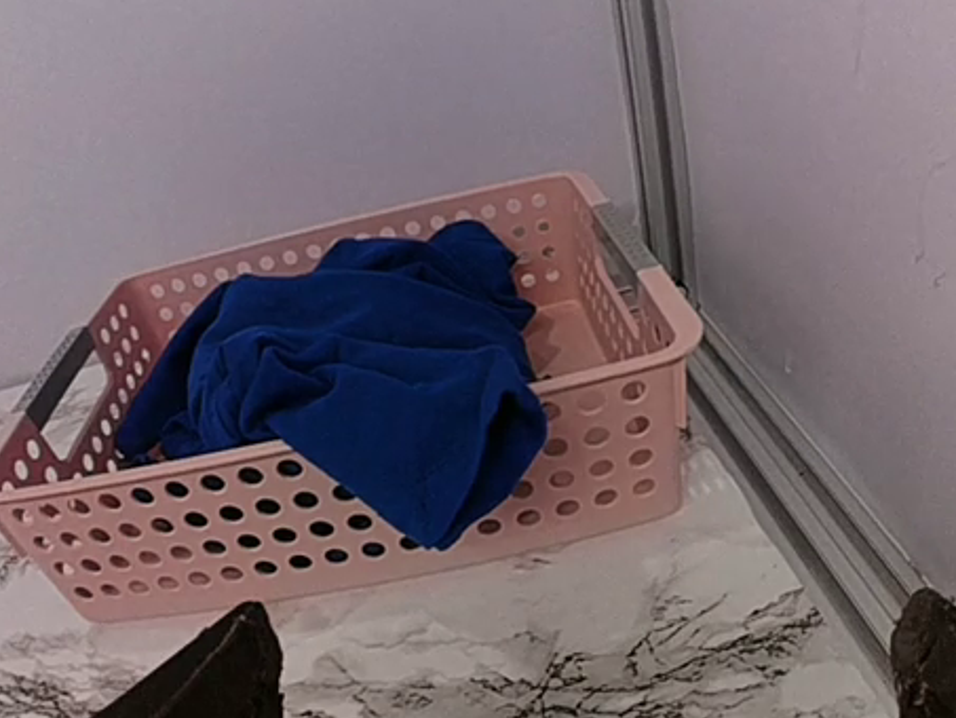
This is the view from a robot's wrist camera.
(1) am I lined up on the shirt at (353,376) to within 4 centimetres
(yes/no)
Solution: No.
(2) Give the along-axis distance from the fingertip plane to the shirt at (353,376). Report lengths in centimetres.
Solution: 12
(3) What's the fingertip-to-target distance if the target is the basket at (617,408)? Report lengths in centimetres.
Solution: 14
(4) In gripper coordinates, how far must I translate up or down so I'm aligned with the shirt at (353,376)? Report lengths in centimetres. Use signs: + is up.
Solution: -3
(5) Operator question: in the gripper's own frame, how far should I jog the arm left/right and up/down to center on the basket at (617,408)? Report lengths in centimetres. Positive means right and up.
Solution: [1, -5]
